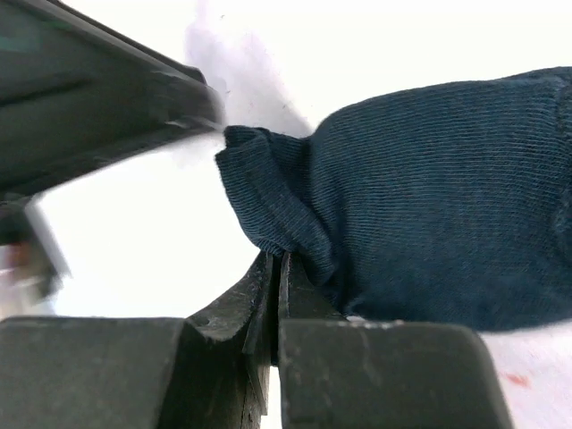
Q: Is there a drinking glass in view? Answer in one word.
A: No
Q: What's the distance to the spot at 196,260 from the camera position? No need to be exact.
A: 0.21 metres.
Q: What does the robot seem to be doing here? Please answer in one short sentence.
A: It seems to be handling or folding a dark piece of clothing, possibly a sock.
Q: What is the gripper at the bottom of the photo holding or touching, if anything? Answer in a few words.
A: a dark navy knit fabric item
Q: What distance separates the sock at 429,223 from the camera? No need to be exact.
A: 0.11 metres.
